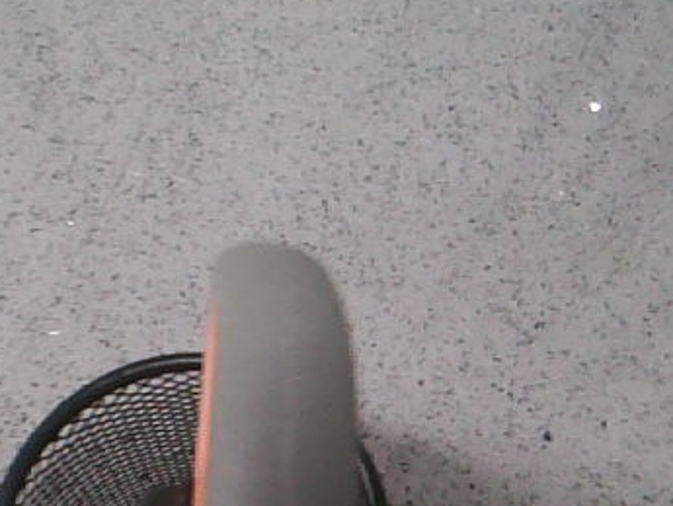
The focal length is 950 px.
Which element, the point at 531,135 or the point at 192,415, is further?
the point at 531,135

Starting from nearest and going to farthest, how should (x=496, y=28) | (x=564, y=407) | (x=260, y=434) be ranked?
(x=260, y=434), (x=564, y=407), (x=496, y=28)

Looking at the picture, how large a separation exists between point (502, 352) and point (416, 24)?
0.156 metres

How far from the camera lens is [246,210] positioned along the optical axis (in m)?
0.366

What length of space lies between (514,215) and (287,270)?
0.299 metres

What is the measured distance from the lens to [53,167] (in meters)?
0.373

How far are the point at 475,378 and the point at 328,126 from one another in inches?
4.73

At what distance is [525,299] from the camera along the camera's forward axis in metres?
0.351

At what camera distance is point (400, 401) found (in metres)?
0.328

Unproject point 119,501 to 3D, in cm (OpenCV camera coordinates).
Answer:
(-5.9, 6.7, 25.3)

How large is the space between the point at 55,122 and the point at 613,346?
0.231m

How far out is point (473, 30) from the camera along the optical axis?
0.418 metres

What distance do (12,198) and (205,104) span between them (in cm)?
8.7

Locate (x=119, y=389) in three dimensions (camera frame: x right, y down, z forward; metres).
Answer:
(-0.053, 0.034, 0.230)

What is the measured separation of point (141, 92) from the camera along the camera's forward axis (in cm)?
39.4

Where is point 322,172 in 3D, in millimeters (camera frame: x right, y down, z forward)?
(-5, -31, 377)

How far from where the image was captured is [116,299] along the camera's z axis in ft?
1.125

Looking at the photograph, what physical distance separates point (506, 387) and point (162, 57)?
19.8 centimetres

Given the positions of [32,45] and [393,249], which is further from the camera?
[32,45]

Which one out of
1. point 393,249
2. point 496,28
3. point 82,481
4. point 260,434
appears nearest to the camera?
point 260,434

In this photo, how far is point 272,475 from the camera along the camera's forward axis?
6.8 cm

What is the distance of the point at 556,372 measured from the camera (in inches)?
13.25
